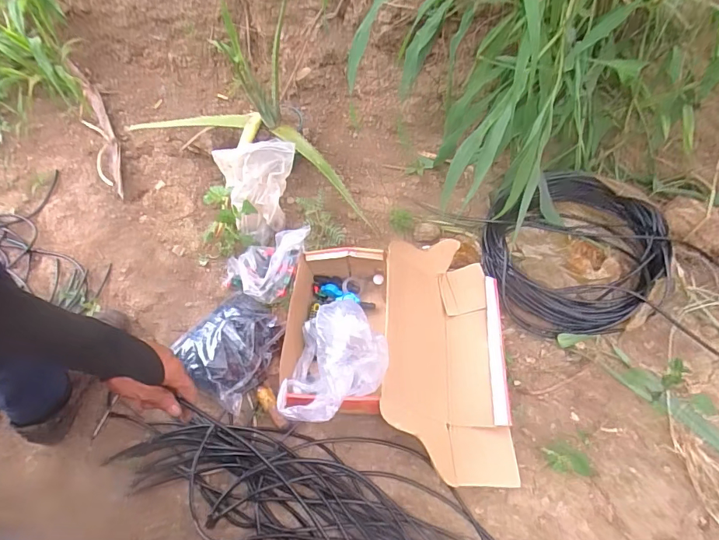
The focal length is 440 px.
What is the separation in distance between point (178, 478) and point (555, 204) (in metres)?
0.935

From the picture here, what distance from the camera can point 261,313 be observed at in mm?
797

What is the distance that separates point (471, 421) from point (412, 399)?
102 mm

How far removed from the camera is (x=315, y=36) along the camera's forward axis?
1071mm

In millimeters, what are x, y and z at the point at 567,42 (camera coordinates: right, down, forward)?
(366, -405, 821)

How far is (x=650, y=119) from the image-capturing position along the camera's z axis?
37.40 inches

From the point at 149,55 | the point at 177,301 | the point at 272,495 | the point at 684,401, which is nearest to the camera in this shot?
the point at 272,495

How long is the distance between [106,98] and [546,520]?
1.439 m

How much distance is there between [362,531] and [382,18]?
1.013 meters

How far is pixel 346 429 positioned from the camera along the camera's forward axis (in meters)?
0.737

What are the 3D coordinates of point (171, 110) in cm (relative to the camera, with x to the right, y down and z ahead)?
(-52.2, -44.1, 116.2)

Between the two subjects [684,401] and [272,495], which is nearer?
[272,495]

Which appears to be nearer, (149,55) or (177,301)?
(177,301)

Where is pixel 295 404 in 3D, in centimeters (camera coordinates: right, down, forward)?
(-9.8, 20.1, 64.9)

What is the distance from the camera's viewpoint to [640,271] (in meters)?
0.873

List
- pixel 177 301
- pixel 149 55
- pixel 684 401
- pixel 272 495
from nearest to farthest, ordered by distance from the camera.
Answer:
pixel 272 495, pixel 684 401, pixel 177 301, pixel 149 55

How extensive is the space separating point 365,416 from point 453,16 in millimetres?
856

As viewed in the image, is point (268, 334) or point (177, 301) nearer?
point (268, 334)

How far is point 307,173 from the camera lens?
1.072 meters

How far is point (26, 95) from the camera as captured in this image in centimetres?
114.2

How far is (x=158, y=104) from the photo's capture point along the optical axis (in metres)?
1.186

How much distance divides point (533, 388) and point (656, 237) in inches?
14.81

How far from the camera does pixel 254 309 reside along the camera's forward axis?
0.808m
